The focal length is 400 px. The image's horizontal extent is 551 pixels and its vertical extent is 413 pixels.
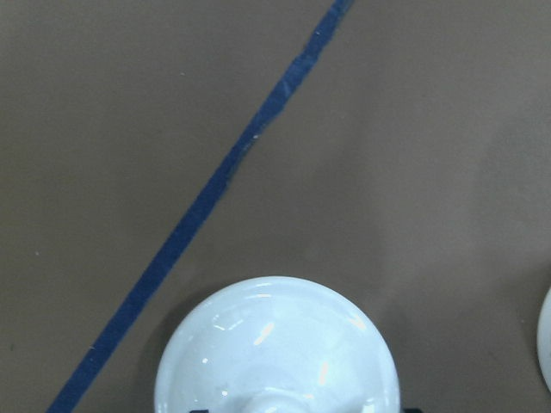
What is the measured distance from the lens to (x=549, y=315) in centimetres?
18.4

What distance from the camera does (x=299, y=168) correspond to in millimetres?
189

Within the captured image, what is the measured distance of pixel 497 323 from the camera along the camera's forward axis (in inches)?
7.37

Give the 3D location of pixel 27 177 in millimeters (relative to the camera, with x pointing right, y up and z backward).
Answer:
(-118, 15, -190)

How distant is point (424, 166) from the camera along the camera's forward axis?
189 millimetres

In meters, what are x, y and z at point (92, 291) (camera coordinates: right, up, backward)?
(-0.086, -0.039, -0.187)

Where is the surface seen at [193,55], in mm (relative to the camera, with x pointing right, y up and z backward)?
(-39, 73, -192)

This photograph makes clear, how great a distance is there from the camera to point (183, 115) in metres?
0.190

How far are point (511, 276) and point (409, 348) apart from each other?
0.193 feet

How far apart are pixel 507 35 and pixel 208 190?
0.161 meters

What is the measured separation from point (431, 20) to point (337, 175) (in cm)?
8.8

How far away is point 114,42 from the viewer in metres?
0.193

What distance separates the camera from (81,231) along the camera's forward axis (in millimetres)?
188

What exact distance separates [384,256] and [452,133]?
0.067m

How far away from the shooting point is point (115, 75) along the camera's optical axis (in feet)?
0.630

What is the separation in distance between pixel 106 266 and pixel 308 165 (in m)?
0.106

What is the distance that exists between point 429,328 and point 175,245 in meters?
0.125

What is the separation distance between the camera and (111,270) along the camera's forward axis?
0.614 ft
